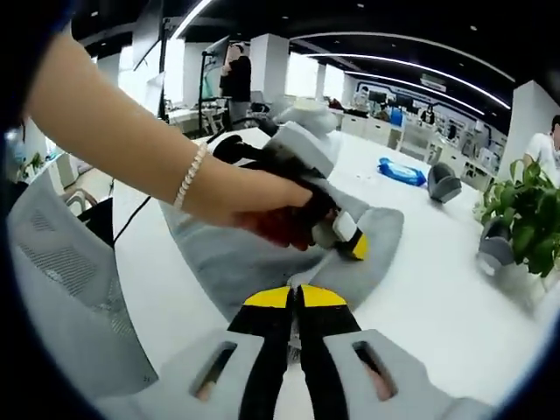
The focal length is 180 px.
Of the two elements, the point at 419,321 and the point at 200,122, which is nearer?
the point at 419,321

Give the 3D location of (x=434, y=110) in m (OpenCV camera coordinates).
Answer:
(4.451, -2.870, 3.844)

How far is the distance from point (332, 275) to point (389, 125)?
9.516ft

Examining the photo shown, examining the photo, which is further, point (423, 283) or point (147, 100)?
point (147, 100)

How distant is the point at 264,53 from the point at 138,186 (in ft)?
15.432

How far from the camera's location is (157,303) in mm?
157

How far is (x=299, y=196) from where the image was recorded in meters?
0.159

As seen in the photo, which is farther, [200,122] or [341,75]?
[341,75]

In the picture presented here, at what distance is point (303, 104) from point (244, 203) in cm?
10.8

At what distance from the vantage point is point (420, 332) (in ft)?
0.472

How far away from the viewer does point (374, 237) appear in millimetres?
271

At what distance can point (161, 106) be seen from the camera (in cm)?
70.1

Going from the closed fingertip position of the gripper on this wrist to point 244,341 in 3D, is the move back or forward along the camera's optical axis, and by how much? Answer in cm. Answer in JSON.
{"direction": "back", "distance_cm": 7.3}

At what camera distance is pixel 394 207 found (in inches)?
15.11

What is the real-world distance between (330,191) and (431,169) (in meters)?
0.566

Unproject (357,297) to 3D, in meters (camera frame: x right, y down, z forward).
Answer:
(0.082, 0.114, 0.195)

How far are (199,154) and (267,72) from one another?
4.597 m

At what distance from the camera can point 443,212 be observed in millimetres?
388

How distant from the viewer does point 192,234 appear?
0.263 metres

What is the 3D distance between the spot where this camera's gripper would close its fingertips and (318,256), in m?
0.129

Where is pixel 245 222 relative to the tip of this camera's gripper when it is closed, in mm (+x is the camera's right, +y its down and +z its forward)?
(-51, -39, 32)

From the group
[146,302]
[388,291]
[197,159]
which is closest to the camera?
[197,159]

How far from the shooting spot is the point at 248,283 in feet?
0.672

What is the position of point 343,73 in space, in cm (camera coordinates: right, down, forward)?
(190.3, -463.2, 521.6)

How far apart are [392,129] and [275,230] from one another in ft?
8.962

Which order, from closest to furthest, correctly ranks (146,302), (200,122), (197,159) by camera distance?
(197,159) < (146,302) < (200,122)

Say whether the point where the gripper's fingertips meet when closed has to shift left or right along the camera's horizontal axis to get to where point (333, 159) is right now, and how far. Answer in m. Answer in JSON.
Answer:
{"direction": "right", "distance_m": 0.031}
